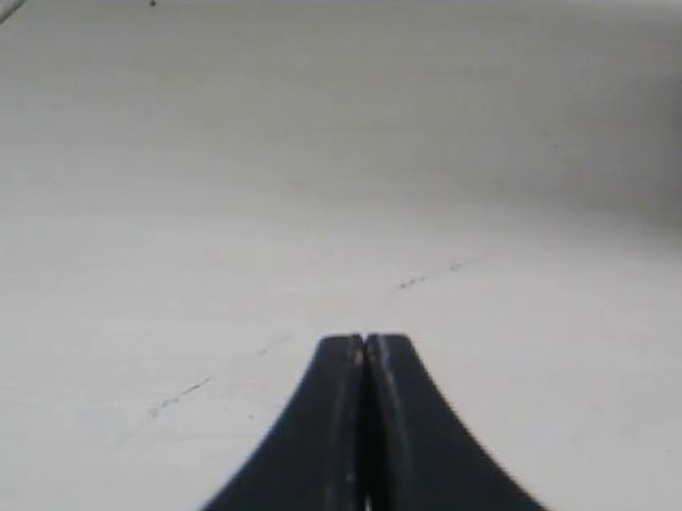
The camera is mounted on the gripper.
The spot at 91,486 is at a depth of 30.2 centimeters.
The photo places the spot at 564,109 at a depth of 49.8 centimeters.
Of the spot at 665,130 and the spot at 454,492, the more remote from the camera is the spot at 665,130.
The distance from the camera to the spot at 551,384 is 32.9 centimeters.
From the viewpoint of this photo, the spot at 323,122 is 49.6 centimeters away.
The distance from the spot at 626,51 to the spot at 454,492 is 54.6 centimeters.
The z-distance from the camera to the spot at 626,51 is 55.7 centimeters.
